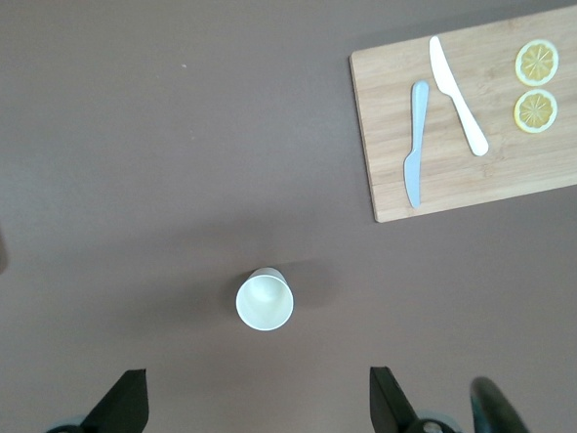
* **forward gap from the jaw tips along the gripper's axis to the cup @ (265, 300) (inches):** 15.8
